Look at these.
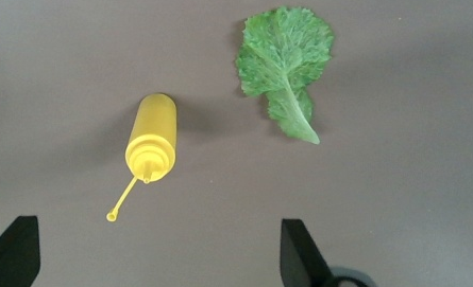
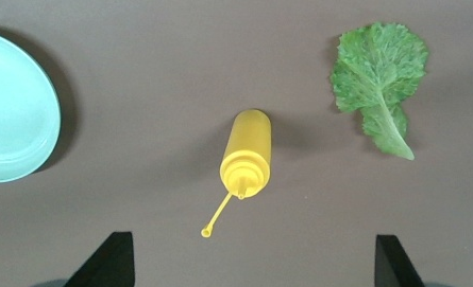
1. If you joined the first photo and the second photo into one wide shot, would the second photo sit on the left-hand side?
Yes.
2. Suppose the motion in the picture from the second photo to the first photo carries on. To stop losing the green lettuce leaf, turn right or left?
Left.
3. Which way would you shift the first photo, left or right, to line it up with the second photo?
Right.
